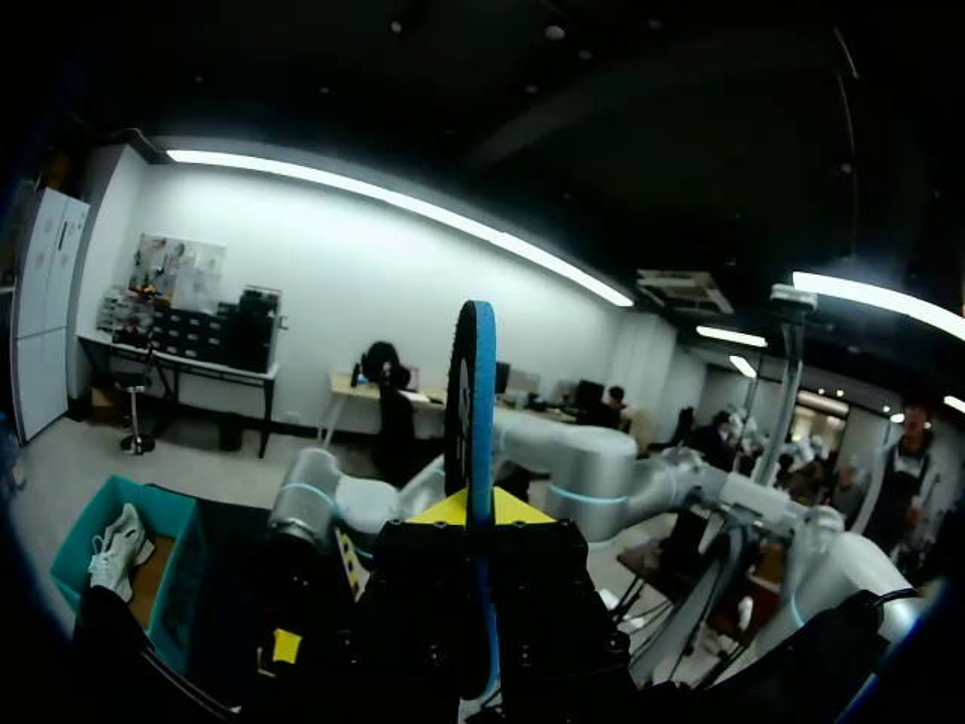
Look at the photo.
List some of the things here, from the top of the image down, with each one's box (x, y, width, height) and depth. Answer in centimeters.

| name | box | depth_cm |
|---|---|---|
| computer monitor | [507, 367, 33, 27] | 391.4 |
| wooden desk | [318, 373, 128, 75] | 237.2 |
| computer monitor | [574, 380, 31, 30] | 444.8 |
| computer monitor | [550, 380, 27, 27] | 442.8 |

